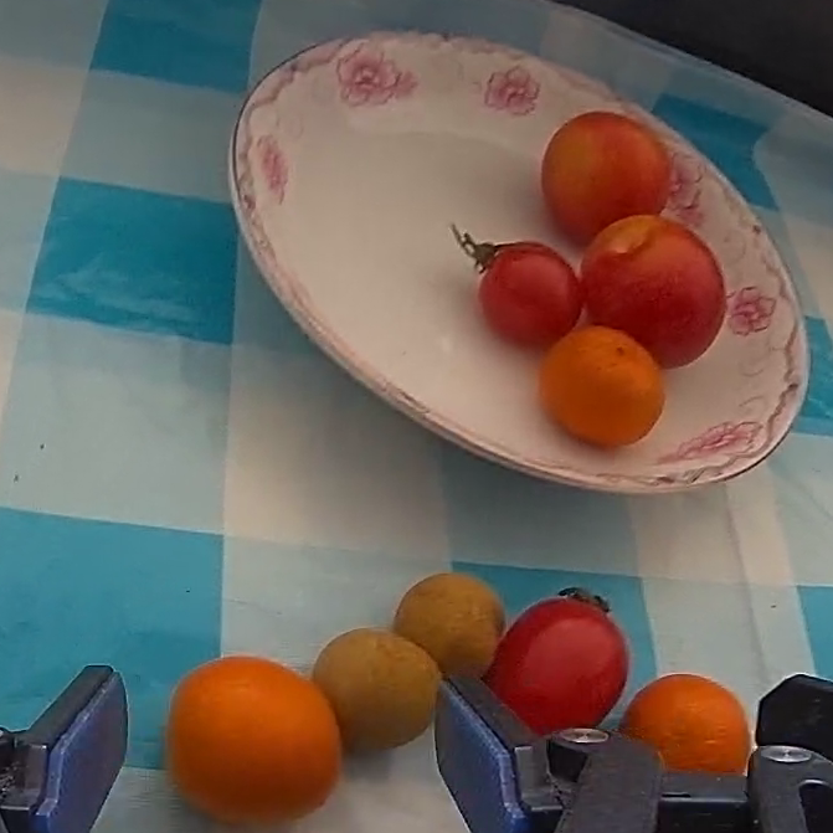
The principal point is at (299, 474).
Where would the peach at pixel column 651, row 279 be in the camera's coordinate system (x right, y down, z forward)? Give x, y, z in mm.

101, -56, 240

